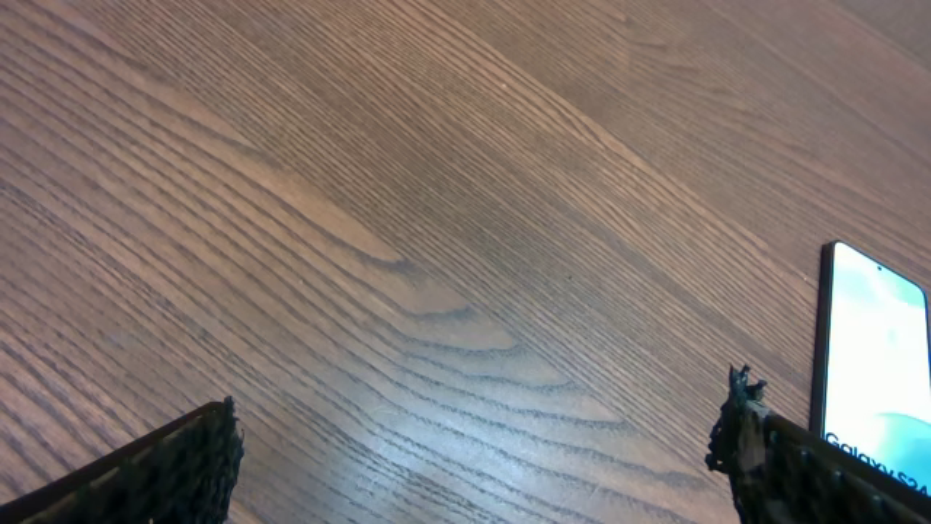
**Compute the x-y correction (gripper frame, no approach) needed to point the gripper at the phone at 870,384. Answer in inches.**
9.4 right, 4.5 down

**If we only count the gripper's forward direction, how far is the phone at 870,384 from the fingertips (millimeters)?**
147

